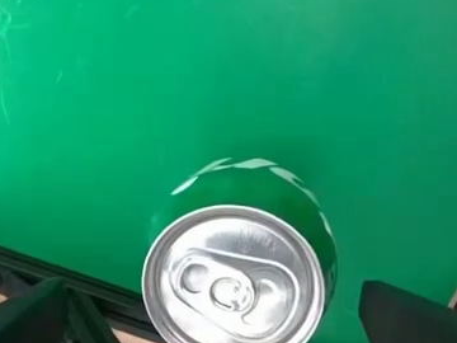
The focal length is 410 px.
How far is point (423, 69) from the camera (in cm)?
19.5
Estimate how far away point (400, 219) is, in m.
0.218
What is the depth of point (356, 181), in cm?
21.6
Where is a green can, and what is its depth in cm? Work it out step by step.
Location: (240, 267)
Edges: (145, 264), (335, 264)
Size in the image = 335 - 145 = 190 px
Actual size ≈ 5.5 cm
Depth = focal length × actual size / size in the image = 410 × 5.5 / 190 = 11.9 cm
